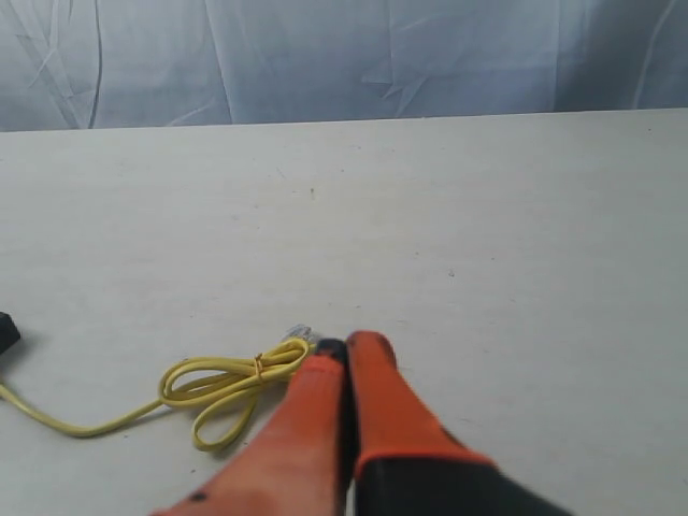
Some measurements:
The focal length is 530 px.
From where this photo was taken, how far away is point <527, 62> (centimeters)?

Point <527, 62> sits about 72.7 centimeters away.

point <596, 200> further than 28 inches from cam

No.

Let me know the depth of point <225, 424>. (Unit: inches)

About 12.2 inches.

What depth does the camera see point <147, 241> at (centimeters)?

That's 47.7 centimeters.

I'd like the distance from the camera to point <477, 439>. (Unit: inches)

About 11.5 inches.

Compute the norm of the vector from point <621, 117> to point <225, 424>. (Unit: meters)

Around 0.567 meters, point to point.

